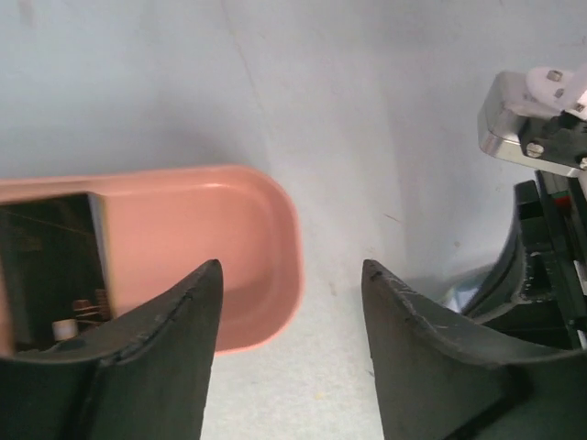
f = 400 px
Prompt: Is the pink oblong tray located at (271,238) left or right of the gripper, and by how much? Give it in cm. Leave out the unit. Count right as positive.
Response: -1.4

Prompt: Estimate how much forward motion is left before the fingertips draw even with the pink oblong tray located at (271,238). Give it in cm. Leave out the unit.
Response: 7.4

